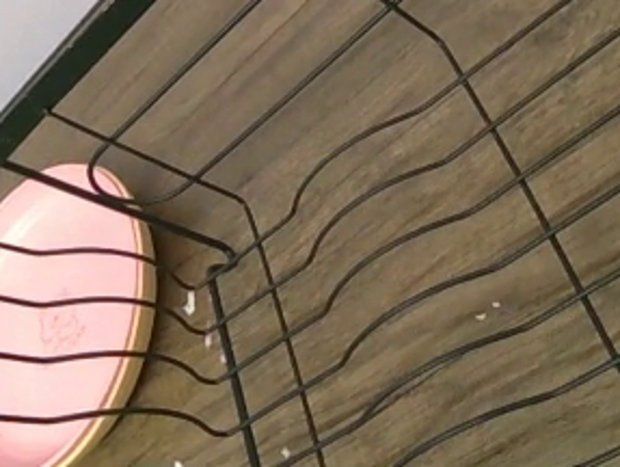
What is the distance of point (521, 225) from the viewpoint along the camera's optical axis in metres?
0.354

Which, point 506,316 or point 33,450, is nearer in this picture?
point 506,316

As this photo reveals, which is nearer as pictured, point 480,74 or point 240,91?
point 480,74

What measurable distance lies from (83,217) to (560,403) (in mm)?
324

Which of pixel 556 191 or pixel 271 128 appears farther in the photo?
pixel 271 128

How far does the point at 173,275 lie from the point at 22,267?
178 mm

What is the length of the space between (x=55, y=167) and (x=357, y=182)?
0.246m

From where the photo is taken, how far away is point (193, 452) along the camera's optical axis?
450 mm

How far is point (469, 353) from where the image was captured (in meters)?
0.357

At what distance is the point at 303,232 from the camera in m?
0.434

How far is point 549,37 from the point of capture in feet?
1.198

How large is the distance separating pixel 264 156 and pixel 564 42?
0.178m

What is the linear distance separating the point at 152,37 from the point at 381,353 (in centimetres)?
30.5

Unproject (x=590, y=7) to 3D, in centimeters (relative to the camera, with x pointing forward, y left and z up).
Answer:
(35.5, -12.0, 9.7)

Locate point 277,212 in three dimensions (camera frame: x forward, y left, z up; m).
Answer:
(0.451, 0.017, 0.012)

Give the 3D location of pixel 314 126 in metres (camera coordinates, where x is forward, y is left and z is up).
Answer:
(0.449, -0.002, 0.058)

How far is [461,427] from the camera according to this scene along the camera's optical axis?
0.316 m

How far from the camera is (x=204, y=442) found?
1.465 feet

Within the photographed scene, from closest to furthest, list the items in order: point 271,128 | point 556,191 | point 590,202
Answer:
point 590,202 → point 556,191 → point 271,128

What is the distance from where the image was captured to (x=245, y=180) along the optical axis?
0.475 meters

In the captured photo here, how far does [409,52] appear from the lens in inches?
16.43

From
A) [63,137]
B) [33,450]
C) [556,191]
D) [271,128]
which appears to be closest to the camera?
[556,191]

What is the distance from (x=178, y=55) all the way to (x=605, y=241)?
323 mm
